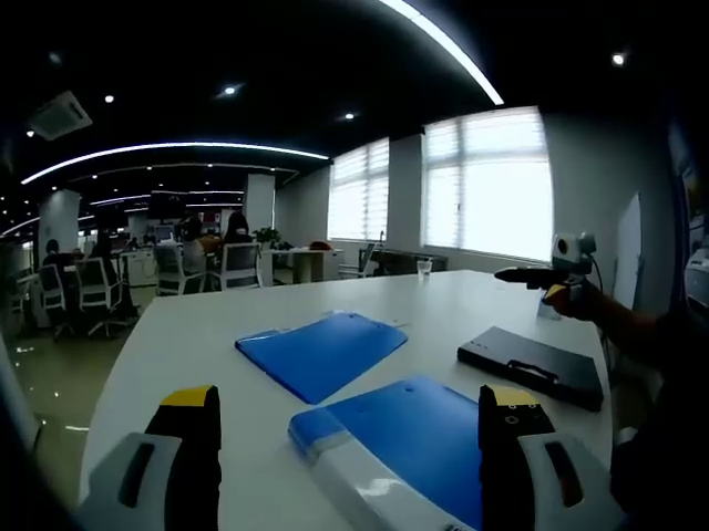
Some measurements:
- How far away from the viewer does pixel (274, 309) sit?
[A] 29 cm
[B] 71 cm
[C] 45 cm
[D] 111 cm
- B
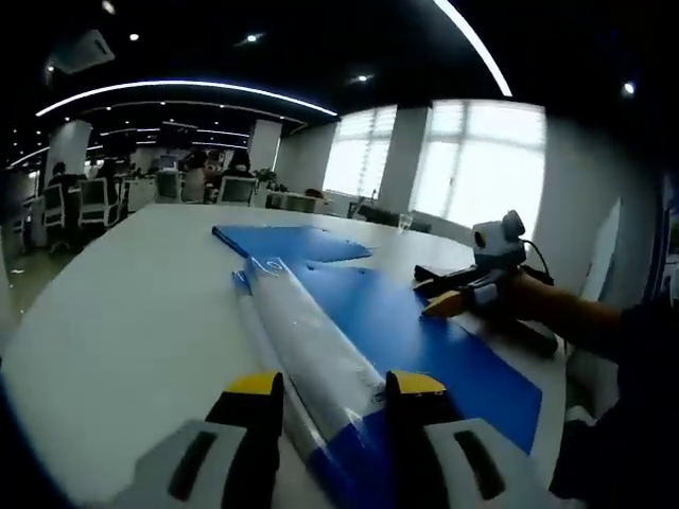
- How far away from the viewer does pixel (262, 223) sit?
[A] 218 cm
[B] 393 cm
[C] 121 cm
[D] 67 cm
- D
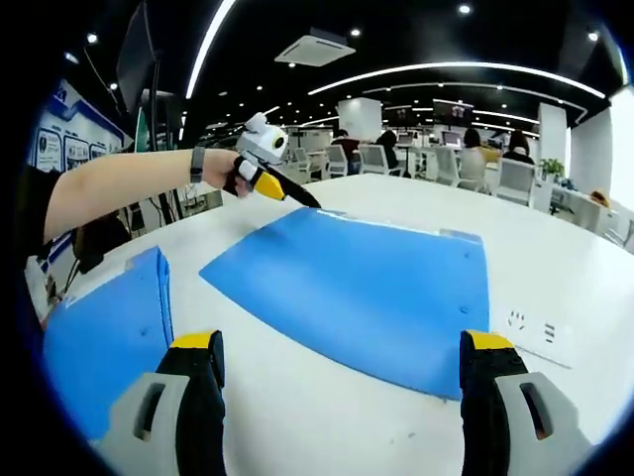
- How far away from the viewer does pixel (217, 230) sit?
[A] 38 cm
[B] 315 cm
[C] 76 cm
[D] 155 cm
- A
